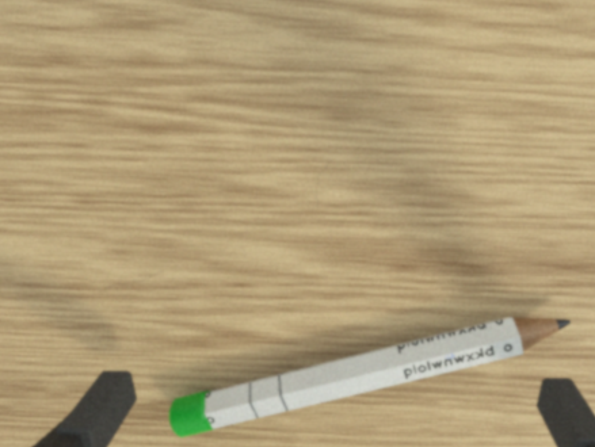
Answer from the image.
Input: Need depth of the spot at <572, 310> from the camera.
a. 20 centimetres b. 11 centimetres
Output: b.
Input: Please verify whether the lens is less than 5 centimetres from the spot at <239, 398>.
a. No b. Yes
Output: a.
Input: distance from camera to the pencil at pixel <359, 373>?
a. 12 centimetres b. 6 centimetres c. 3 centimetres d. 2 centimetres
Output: a.
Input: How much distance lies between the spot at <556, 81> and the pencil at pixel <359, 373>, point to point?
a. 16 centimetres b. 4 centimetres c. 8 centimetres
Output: c.
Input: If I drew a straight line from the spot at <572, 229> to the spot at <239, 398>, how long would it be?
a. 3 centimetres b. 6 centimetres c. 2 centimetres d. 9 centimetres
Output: d.
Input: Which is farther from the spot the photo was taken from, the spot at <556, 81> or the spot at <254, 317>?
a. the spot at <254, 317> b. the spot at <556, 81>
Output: a.
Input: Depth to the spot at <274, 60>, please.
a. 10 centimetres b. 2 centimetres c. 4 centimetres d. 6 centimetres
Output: a.
